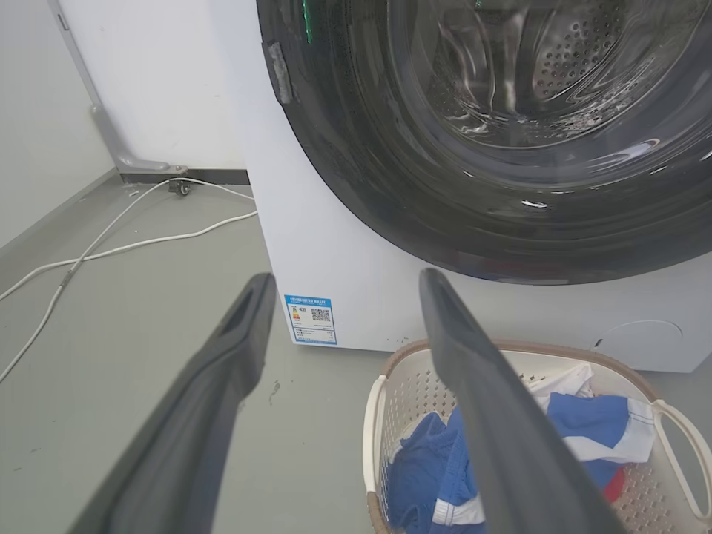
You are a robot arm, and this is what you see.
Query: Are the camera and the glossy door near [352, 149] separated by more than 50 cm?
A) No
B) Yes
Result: A
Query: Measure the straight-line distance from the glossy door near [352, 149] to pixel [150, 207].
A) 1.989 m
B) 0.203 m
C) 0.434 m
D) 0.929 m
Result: D
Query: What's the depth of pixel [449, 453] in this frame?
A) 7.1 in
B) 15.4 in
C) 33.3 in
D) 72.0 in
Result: B
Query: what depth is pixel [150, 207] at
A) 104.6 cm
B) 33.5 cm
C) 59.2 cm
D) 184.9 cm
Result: A
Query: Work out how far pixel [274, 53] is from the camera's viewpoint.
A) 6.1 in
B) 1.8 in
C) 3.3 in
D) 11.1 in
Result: D
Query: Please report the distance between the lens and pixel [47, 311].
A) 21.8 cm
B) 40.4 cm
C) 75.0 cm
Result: C
